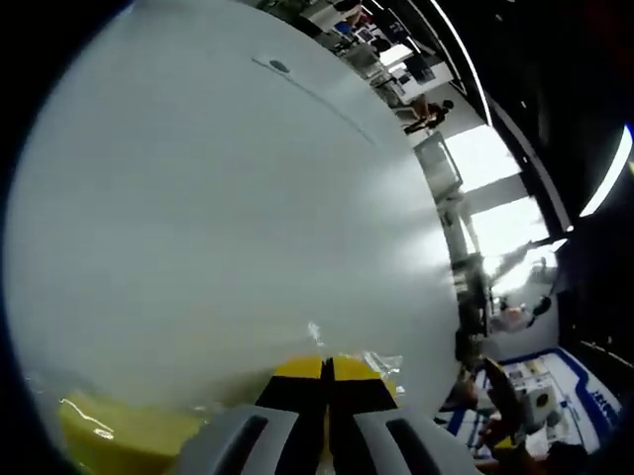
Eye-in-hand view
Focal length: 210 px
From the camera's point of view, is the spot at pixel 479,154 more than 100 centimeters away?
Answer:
yes
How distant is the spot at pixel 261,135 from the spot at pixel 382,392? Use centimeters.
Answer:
21.0 centimeters
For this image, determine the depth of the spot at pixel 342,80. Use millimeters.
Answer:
417 millimeters
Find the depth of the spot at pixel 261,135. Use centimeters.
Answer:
16.4 centimeters
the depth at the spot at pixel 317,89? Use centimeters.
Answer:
28.3 centimeters
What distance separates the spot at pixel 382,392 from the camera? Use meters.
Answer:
0.069 meters
